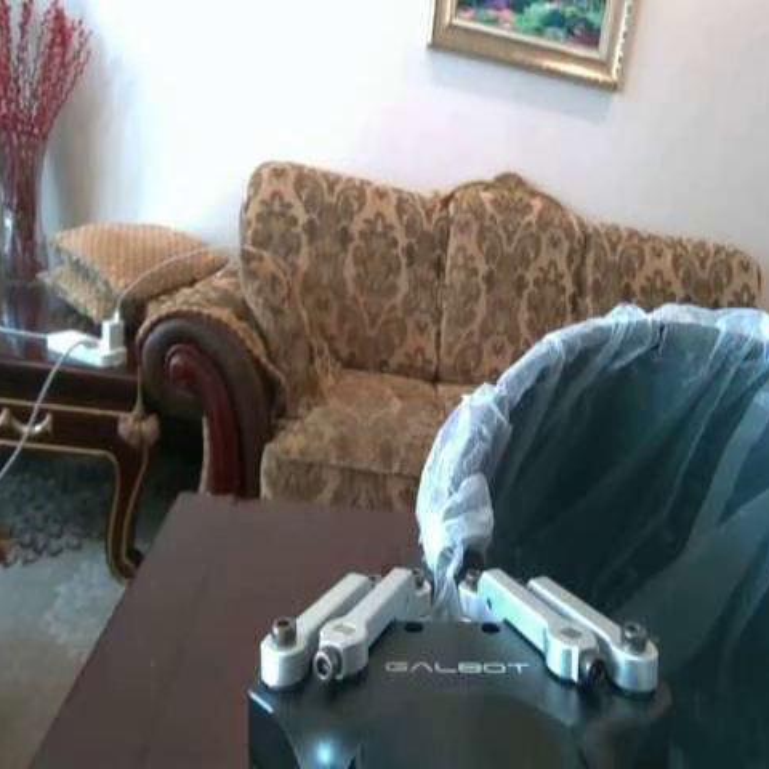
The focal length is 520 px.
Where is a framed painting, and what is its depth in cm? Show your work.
Location: (569, 39)
Endpoints: (431, 44), (624, 44)
Size in pixels = 624 − 431 = 193 px
Actual size ≈ 81.0 cm
Distance = focal length × actual size / size in pixels = 520 × 81.0 / 193 = 218.2 cm
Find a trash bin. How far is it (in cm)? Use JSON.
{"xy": [692, 465], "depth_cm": 24.9}
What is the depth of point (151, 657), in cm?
63.3
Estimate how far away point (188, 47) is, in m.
2.007
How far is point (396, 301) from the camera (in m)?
1.941
